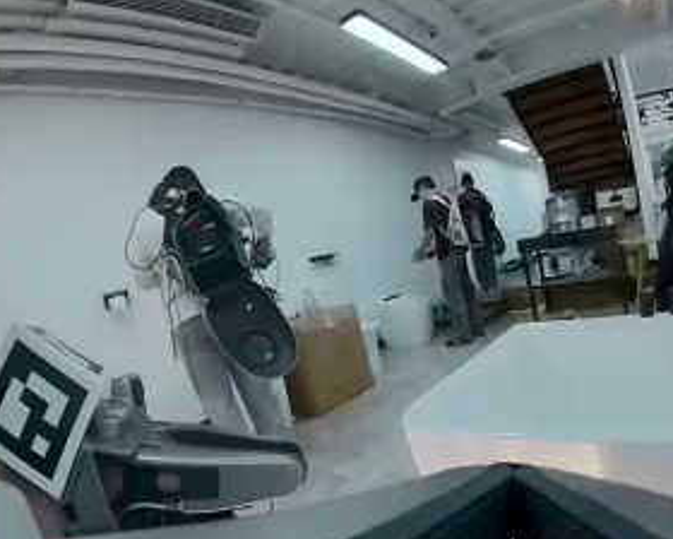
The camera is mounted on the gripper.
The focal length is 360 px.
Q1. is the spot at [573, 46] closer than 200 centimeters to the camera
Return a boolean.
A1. false

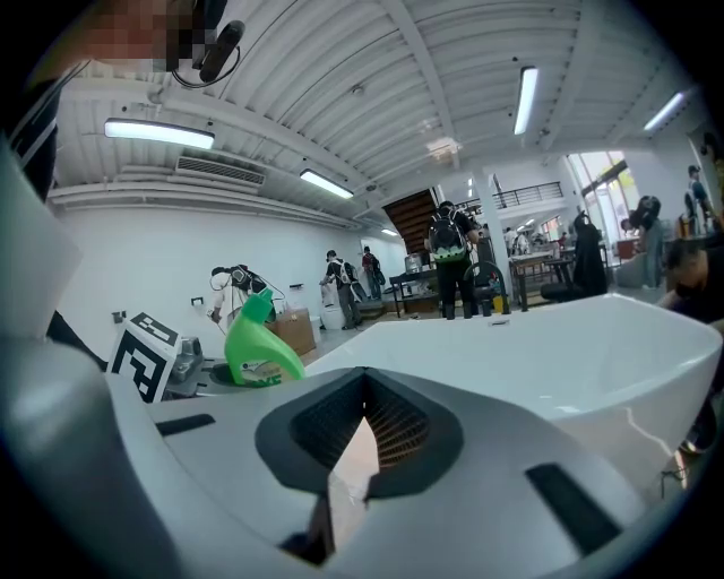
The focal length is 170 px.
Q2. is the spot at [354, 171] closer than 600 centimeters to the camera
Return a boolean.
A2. true

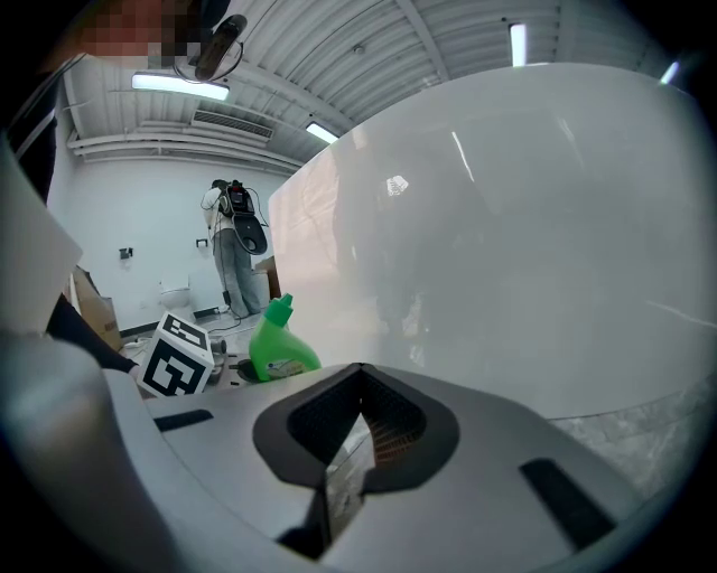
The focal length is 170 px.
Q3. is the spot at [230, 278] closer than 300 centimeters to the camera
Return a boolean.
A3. true

